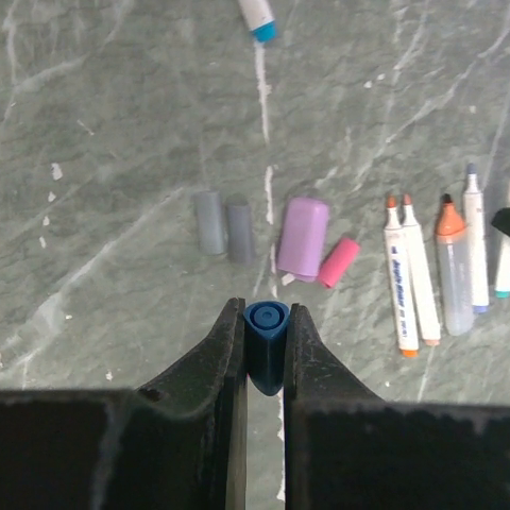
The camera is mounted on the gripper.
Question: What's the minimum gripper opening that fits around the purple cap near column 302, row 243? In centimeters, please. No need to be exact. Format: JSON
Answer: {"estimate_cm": 2}

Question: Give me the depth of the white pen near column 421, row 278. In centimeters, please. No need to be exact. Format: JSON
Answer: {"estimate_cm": 31}

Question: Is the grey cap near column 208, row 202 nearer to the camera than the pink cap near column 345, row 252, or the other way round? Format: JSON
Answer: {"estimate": "grey cap"}

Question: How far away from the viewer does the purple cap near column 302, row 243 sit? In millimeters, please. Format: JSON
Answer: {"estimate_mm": 242}

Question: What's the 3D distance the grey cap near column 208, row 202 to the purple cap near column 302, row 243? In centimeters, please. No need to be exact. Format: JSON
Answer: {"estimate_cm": 5}

